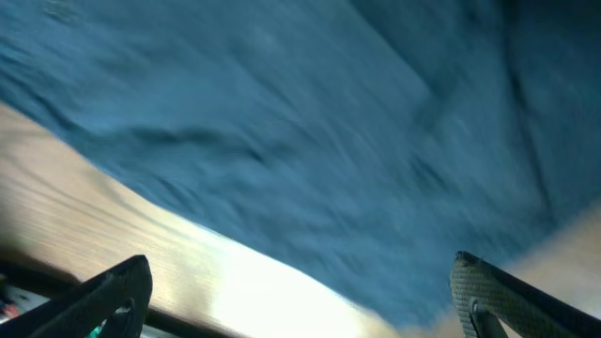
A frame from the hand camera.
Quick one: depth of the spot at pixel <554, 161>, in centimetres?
20.2

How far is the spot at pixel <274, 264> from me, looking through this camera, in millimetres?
291

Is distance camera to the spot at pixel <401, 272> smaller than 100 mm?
No.

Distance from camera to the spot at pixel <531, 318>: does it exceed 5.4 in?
No.

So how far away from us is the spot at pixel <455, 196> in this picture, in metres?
0.226

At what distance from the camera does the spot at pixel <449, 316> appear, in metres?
0.271

